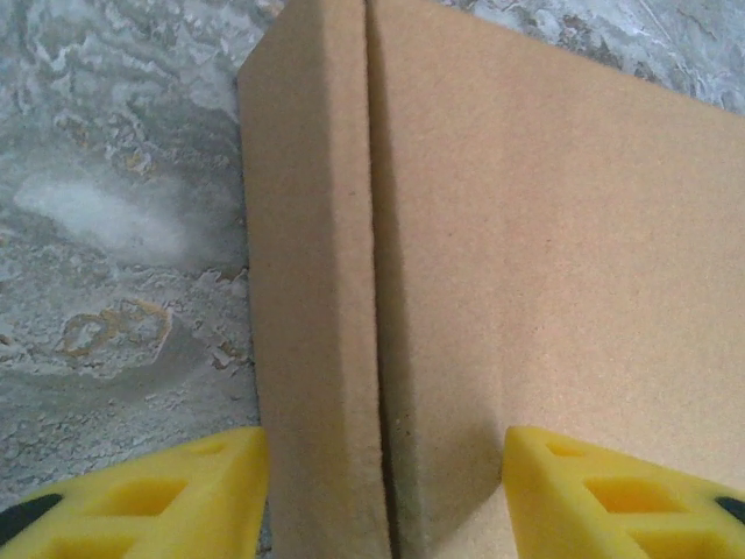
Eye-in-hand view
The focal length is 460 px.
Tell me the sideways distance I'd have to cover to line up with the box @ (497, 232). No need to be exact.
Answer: Right: 2 cm.
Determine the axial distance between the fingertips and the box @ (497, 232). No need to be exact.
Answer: 2 cm.
